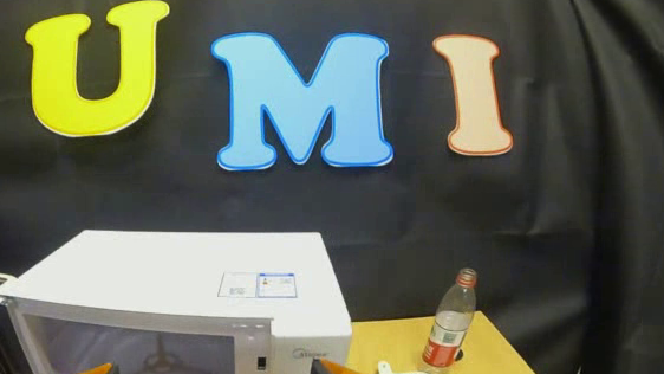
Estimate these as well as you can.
Q1. Can you tell how far the spot at (2, 18) is from the camera, in cm?
A1. 51.7 centimetres

Q2. Straight-line distance, the spot at (33, 60) to the spot at (310, 327), in cm?
A2. 76.9 centimetres

Q3. From the camera, how far is the spot at (131, 221), in cm?
A3. 67.2 centimetres

Q4. Guess how far the spot at (26, 281) is from the lens. (in cm)
A4. 34.4 centimetres

Q5. Quick one: depth of the spot at (363, 218), in cm?
A5. 77.3 centimetres

Q6. From the viewpoint of this shot, is the spot at (33, 60) under 120 centimetres away? Reply YES or NO.
A6. YES

